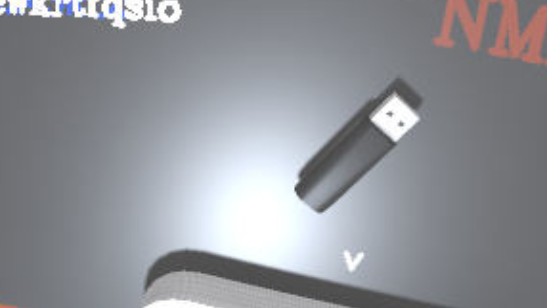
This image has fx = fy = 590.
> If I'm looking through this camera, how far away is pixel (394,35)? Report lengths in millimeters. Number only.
190
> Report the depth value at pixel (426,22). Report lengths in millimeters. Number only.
186
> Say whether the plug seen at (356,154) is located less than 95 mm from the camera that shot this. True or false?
false
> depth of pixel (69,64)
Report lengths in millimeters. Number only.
208
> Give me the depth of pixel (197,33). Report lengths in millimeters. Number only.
198
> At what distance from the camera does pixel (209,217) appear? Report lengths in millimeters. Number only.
228
